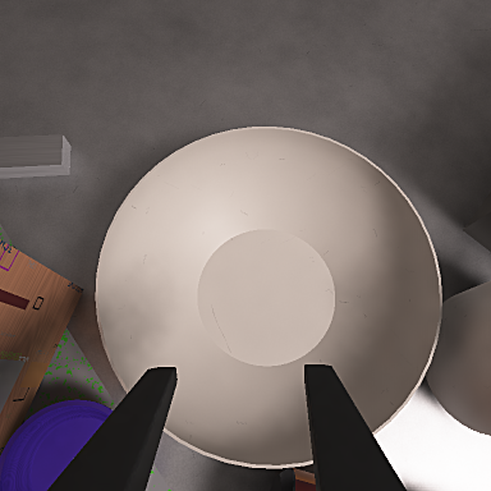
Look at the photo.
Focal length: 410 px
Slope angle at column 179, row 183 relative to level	56°
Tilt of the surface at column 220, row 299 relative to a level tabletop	0°
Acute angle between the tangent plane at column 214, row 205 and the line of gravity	53°
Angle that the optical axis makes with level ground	72°
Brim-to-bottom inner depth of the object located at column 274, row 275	4.3 centimetres
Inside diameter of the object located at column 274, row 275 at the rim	15.3 centimetres
